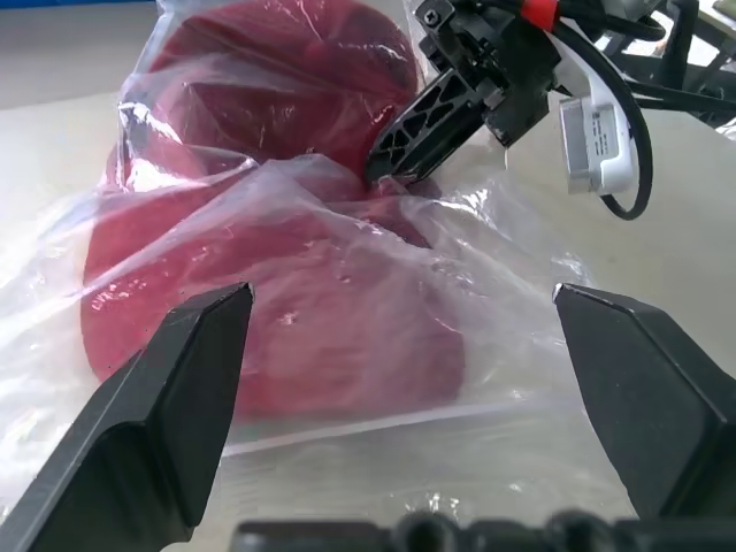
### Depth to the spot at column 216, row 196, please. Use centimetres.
15.7 centimetres

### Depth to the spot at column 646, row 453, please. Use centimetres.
7.0 centimetres

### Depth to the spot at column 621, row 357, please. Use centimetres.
7.8 centimetres

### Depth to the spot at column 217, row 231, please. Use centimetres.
14.4 centimetres

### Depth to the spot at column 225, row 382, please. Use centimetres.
8.3 centimetres

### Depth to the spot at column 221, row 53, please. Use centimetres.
18.8 centimetres

